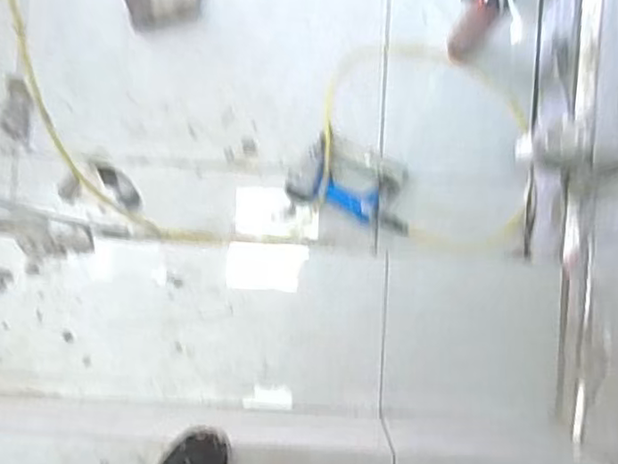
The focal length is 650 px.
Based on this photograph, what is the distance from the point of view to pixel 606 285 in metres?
1.025

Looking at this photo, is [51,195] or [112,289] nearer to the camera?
[112,289]

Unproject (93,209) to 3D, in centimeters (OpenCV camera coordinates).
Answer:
(-47.2, -5.0, 141.2)

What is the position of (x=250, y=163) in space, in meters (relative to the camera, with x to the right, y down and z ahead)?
(-0.129, -0.150, 1.419)

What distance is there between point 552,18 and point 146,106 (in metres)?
0.881

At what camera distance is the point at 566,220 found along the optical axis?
1210 millimetres

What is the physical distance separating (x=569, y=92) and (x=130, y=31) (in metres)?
0.918

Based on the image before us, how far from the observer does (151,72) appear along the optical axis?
140.9cm

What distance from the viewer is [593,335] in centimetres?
106.1

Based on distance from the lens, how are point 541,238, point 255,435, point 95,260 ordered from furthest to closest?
point 541,238
point 95,260
point 255,435

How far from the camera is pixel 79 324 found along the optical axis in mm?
1185

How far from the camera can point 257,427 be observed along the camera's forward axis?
1.014m

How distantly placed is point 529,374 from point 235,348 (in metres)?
0.541

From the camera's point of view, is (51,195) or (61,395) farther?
(51,195)

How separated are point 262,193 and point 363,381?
0.473 metres

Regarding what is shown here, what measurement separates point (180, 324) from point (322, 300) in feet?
0.868

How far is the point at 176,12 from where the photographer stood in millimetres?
1402

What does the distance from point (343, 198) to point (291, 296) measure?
0.296 metres

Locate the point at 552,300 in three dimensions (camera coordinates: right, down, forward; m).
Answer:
(0.451, 0.126, 1.196)

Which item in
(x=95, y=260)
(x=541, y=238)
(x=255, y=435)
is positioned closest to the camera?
(x=255, y=435)

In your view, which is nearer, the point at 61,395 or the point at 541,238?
the point at 61,395

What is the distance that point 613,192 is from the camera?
1.043 m

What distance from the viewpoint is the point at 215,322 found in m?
1.187
